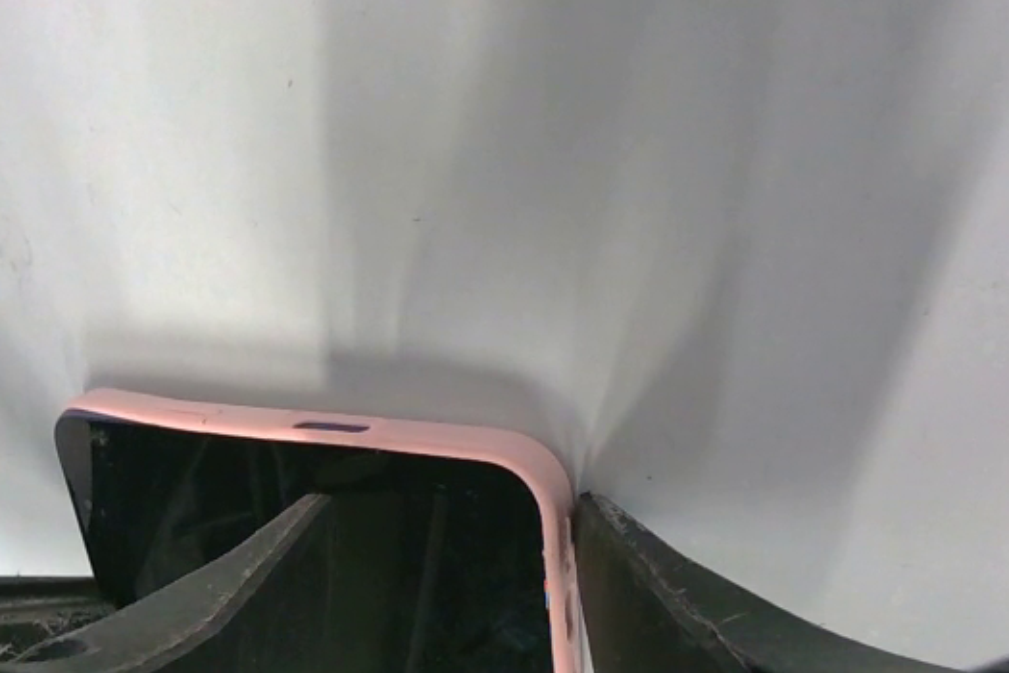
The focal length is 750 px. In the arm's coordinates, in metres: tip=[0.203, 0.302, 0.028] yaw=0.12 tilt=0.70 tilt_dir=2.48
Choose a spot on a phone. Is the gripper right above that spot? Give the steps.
Phone: pixel (454, 625)
Going straight down, the gripper lands at: (465, 503)
Error right in the picture ≈ -0.003 m
Error up in the picture ≈ -0.033 m
Picture right, in the arm's axes = (cos(yaw), sin(yaw)) = (cos(0.12), sin(0.12)) = (0.993, 0.120)
Picture up, in the arm's axes = (-sin(yaw), cos(yaw)) = (-0.120, 0.993)
Move = error right × picture right + error up × picture up = -0.003 × (0.993, 0.120) + (-0.033) × (-0.120, 0.993) = (0.001, -0.033) m
New position = tip + move = (0.203, 0.302) + (0.001, -0.033) = (0.204, 0.269) m
Length of the move = √(0.001² + (-0.033)²) = 0.033 m
Lined up (within 0.02 m)? 0.033 ≥ 0.02, so no
